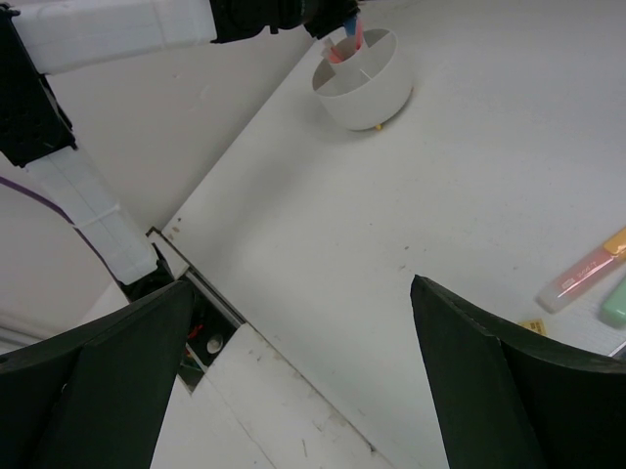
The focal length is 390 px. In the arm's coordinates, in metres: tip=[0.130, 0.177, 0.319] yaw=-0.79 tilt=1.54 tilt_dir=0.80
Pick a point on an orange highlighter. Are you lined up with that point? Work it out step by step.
Orange highlighter: pixel (604, 258)
Spot straight below the gripper: (477, 429)
Offset right in the picture ≈ 0.154 m
Offset up in the picture ≈ 0.129 m
Picture right, in the arm's axes = (cos(yaw), sin(yaw)) = (cos(-0.79), sin(-0.79)) = (0.704, -0.710)
Picture up, in the arm's axes = (-sin(yaw), cos(yaw)) = (0.710, 0.704)
Move = offset right × picture right + offset up × picture up = 0.154 × (0.704, -0.710) + 0.129 × (0.710, 0.704) = (0.200, -0.019) m
Goal = tip + move = (0.130, 0.177) + (0.200, -0.019) = (0.330, 0.158) m
Distance to move = √(0.200² + (-0.019)²) = 0.201 m
Lined up (within 0.02 m)? 0.201 ≥ 0.02, so no
